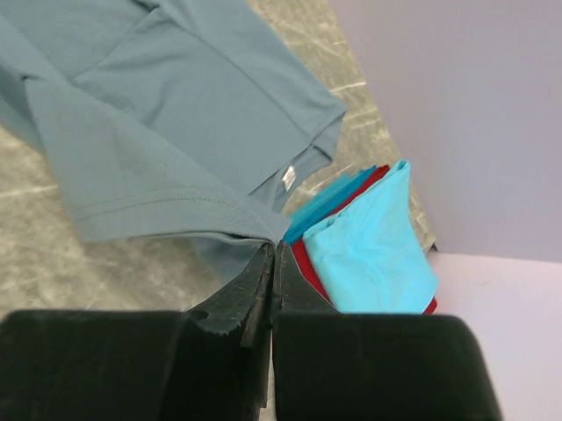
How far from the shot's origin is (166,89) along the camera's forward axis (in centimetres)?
35.4

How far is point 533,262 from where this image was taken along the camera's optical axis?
544 millimetres

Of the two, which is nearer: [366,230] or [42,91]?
[42,91]

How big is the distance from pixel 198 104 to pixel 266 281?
31.8 cm

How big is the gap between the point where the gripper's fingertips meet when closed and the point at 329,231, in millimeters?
256

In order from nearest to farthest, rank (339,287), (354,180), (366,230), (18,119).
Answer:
(18,119)
(339,287)
(366,230)
(354,180)

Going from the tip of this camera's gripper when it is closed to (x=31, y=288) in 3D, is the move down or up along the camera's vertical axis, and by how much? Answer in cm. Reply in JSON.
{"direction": "down", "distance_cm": 4.9}

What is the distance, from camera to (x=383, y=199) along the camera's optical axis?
0.456 meters

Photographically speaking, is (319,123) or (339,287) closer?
(339,287)

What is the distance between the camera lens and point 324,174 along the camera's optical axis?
49.0cm

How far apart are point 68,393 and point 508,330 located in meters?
0.573

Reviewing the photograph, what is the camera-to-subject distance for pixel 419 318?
3.3 cm

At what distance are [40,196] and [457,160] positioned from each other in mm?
533

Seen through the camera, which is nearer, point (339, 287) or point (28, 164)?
point (28, 164)

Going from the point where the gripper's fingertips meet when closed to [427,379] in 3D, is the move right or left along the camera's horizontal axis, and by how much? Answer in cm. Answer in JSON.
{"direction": "right", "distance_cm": 1.7}

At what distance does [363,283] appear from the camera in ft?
1.378

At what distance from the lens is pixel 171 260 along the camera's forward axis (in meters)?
0.360

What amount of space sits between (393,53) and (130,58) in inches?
13.76

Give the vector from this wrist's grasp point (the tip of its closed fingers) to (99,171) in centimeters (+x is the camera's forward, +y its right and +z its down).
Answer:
(7.9, -12.0, -4.3)

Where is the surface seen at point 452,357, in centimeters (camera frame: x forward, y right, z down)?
(3.1, 1.5, 1.3)

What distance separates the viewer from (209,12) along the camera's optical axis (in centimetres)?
38.5

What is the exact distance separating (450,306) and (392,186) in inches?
9.75

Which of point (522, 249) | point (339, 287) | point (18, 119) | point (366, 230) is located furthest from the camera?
point (522, 249)

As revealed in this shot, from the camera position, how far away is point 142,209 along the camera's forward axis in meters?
0.219

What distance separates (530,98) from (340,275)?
12.26 inches

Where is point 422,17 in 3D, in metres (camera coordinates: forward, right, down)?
(0.433, 0.171, -0.242)

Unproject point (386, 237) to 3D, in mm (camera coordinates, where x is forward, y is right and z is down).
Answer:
(466, 134, 39)
